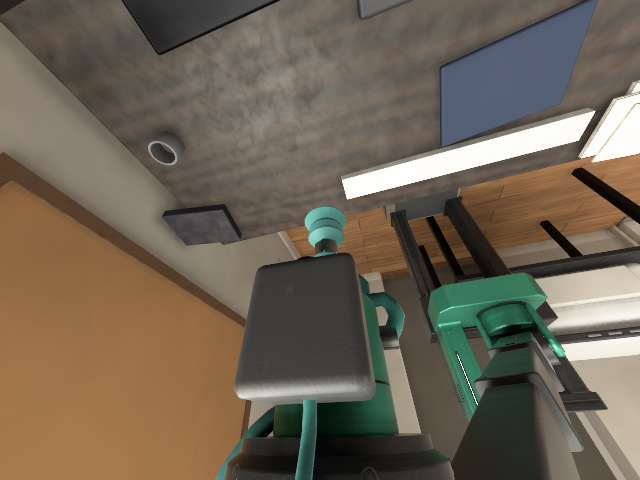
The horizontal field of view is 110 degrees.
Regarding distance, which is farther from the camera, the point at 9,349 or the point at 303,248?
the point at 303,248

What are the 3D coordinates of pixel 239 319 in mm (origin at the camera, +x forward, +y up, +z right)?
(1080, -382, -387)

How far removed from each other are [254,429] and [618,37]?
912 millimetres

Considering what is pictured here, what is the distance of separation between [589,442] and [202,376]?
8.049 feet

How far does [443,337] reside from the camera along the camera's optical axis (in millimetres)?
882

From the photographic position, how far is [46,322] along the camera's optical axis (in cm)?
46.6

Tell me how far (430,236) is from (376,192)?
5.175ft

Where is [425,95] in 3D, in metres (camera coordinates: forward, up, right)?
(0.547, 0.351, 0.256)

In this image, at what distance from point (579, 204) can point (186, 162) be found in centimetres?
279.5

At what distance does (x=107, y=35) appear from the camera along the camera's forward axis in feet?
1.469

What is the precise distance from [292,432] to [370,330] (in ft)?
0.122

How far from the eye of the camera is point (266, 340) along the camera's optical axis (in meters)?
0.055

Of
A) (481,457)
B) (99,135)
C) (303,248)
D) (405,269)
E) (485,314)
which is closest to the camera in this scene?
(481,457)

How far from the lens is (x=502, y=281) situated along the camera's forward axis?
79.5 centimetres

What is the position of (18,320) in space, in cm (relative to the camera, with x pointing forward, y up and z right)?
(43.1, -15.4, -57.7)

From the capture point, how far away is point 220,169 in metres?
0.677

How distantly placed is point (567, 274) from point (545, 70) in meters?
1.245

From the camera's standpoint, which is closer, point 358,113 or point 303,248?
point 358,113

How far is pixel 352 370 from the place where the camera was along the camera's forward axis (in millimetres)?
47

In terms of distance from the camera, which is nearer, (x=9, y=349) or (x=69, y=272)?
(x=9, y=349)

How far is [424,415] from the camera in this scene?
1.800 meters

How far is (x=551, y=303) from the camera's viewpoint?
1163 millimetres

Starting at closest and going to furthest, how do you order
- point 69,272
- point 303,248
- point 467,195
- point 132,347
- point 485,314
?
point 69,272 → point 132,347 → point 485,314 → point 467,195 → point 303,248
